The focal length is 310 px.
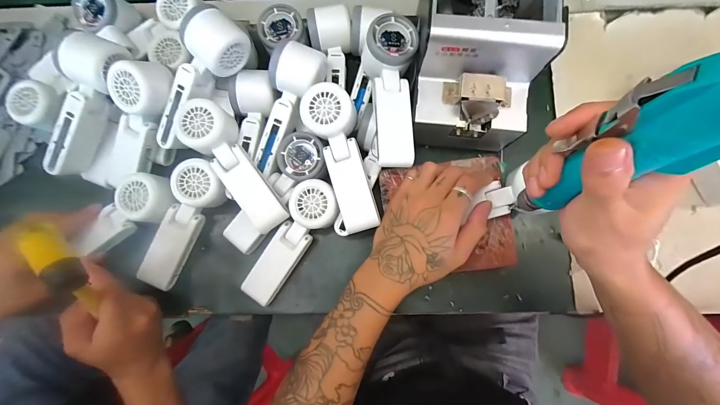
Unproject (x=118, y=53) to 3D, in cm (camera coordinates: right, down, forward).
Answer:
(-27.7, -17.1, 36.0)

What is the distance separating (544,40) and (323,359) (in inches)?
14.72

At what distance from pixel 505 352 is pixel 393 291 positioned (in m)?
0.328

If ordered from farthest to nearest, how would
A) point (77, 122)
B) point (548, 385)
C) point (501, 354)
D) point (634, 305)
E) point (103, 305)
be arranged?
point (548, 385)
point (501, 354)
point (77, 122)
point (103, 305)
point (634, 305)

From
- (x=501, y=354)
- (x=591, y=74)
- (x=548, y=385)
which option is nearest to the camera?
(x=591, y=74)

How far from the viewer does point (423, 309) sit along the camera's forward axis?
39.4 cm

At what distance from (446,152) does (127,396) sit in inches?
19.04

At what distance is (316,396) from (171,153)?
1.141 ft

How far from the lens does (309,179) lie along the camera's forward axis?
368mm

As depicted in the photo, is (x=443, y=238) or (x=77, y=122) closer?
(x=443, y=238)

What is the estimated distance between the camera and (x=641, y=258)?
23.1 cm

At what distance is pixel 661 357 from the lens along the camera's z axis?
10.18 inches

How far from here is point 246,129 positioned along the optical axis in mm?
387

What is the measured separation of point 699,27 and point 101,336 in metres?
0.829

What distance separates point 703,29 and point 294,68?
1.819 ft

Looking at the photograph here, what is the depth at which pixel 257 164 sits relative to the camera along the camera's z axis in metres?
0.380

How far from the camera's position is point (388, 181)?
0.376 m

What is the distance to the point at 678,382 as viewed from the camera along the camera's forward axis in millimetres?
260

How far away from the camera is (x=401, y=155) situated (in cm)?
34.3

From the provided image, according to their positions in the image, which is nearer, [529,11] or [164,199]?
[529,11]

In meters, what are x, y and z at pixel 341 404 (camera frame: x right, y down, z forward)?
(-0.019, 0.207, 0.322)

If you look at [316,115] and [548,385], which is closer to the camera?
[316,115]

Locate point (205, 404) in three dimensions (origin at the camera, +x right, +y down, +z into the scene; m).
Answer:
(-0.264, 0.347, 0.538)
